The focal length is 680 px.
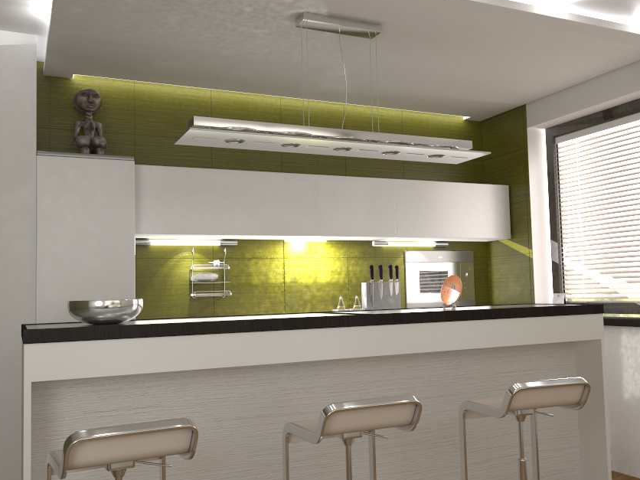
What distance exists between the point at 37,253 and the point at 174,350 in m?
1.51

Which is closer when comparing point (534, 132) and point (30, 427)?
point (30, 427)

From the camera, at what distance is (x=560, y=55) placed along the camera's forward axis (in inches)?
164

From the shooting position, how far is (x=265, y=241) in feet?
16.1

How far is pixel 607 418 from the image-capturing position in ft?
12.2

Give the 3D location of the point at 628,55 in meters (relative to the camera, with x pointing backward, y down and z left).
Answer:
(-4.18, -1.15, -1.93)

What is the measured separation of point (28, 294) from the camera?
151 inches

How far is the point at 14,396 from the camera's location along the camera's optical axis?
12.3 ft

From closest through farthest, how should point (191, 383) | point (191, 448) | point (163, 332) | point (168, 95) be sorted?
point (191, 448) → point (163, 332) → point (191, 383) → point (168, 95)

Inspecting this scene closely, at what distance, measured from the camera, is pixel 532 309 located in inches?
140

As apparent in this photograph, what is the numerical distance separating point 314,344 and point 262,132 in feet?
3.53

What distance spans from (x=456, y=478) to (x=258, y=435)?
3.72ft

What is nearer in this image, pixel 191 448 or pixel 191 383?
pixel 191 448

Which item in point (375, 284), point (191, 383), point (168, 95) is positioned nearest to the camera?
point (191, 383)

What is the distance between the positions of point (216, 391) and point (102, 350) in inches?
23.2

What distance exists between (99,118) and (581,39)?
3.05 meters

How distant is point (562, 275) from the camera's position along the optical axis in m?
5.15

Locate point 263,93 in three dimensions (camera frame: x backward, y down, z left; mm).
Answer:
(-4850, -1044, 398)

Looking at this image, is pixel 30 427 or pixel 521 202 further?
pixel 521 202

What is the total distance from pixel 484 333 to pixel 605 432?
100cm

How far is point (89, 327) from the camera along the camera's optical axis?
105 inches

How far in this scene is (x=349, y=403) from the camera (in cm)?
238

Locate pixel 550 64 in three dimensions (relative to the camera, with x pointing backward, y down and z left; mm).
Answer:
(-4337, -1131, -1489)
